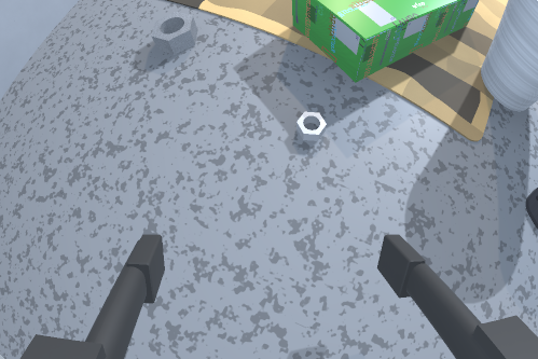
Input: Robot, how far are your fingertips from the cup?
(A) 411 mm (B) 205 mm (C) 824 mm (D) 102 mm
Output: B
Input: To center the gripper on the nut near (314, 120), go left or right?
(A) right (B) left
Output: A
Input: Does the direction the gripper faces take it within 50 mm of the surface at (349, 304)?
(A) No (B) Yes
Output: A
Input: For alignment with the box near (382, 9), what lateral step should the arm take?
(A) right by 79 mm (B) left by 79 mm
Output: A
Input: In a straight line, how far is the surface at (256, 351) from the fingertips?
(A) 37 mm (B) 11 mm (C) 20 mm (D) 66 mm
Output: D
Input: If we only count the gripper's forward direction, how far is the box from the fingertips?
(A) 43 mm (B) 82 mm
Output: B
